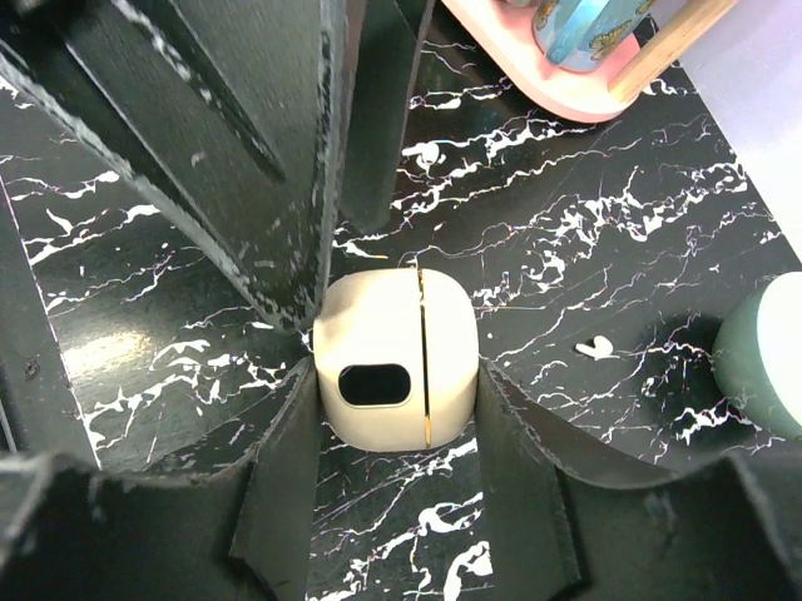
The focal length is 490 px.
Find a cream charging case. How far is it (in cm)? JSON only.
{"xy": [394, 337], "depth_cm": 12.3}
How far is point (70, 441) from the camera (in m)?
0.300
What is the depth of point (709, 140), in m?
0.570
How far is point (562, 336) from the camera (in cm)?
42.8
